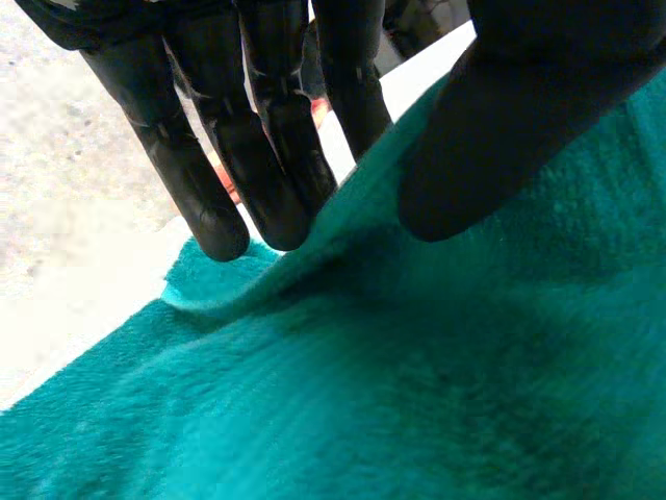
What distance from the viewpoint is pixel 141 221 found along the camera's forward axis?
0.828m

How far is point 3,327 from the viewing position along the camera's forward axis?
59.9 centimetres

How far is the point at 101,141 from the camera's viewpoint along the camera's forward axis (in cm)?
81.7

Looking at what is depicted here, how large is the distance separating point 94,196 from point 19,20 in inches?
13.99

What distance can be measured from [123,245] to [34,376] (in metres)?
0.275

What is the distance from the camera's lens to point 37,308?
25.20 inches

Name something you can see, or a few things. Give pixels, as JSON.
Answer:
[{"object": "green towel", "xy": [416, 396]}]

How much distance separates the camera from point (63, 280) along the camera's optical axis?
26.86 inches

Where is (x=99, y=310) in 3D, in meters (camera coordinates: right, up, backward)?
(-0.373, -0.091, -0.646)

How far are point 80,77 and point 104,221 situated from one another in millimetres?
313

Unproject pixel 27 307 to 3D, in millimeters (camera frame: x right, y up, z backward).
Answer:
(-477, -85, -630)

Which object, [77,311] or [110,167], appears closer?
[77,311]

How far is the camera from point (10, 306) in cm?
61.4

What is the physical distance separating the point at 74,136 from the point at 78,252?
234 millimetres

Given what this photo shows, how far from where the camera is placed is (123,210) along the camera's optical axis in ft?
2.641

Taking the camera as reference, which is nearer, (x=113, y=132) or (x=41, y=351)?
(x=41, y=351)

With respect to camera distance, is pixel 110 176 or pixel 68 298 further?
pixel 110 176

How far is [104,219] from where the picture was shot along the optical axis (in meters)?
0.770
